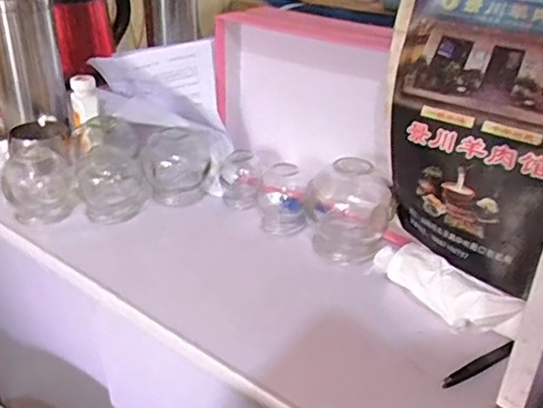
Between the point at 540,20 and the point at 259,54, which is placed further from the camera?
the point at 259,54

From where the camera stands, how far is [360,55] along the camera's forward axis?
57.9 cm

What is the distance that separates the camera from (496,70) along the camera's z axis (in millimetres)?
468

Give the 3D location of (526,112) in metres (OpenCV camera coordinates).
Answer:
(0.206, -0.074, 0.460)

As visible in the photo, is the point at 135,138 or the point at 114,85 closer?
the point at 135,138

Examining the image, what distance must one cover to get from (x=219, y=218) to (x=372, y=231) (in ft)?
0.61

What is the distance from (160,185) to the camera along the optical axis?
67.7cm

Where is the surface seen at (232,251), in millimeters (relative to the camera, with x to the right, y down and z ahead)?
(-41, 50, 600)

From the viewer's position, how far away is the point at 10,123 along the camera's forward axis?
780 mm

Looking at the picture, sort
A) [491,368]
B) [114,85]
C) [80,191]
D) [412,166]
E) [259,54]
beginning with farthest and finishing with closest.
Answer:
1. [114,85]
2. [259,54]
3. [80,191]
4. [412,166]
5. [491,368]

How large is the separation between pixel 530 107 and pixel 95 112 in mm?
495

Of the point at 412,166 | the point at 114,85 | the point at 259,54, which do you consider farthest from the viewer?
the point at 114,85

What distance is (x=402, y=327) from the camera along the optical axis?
0.50 meters

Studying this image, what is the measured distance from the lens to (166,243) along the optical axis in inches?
24.01

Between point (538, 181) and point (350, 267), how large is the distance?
0.19m

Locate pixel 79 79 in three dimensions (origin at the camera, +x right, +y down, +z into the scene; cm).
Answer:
(-24.1, -15.6, 71.0)

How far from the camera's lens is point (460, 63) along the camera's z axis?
0.49m

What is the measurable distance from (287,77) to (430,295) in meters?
0.31

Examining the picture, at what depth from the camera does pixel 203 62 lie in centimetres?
67.9

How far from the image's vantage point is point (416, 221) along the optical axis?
538mm

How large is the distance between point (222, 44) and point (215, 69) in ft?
0.10

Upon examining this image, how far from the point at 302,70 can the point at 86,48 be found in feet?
1.75

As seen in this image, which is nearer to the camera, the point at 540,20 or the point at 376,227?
the point at 540,20
